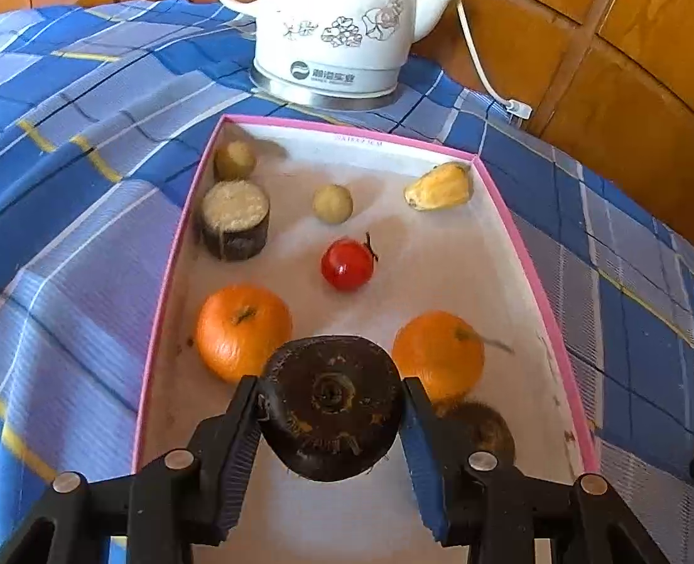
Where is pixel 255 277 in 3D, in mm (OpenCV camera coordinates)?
(-47, -2, 194)

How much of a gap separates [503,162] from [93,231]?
13.63 inches

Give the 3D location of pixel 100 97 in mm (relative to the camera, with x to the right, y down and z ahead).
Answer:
(-214, -164, 260)

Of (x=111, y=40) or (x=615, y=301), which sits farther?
(x=111, y=40)

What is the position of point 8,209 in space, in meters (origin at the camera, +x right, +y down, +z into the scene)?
(-0.197, -0.043, 0.158)

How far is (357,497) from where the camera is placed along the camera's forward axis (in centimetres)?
14.0

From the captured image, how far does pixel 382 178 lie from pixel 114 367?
8.27 inches

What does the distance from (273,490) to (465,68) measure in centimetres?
50.6

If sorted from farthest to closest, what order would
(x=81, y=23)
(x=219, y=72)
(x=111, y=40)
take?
(x=81, y=23)
(x=111, y=40)
(x=219, y=72)

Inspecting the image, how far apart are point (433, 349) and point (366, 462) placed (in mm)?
68

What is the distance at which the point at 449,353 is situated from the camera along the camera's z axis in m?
0.152

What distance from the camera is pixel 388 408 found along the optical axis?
10.1 centimetres

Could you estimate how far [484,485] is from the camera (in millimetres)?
67

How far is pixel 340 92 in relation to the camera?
321 mm

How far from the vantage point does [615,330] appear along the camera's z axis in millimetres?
254

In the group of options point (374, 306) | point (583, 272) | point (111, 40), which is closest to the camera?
point (374, 306)

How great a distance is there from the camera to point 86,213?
0.196 metres

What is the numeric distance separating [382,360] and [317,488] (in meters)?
0.069

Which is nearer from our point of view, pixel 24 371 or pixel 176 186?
pixel 24 371

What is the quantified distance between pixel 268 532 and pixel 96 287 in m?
0.133

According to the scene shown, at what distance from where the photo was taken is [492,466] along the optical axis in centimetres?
7.2

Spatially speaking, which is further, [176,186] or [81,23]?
[81,23]

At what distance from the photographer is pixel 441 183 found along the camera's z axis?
243 mm
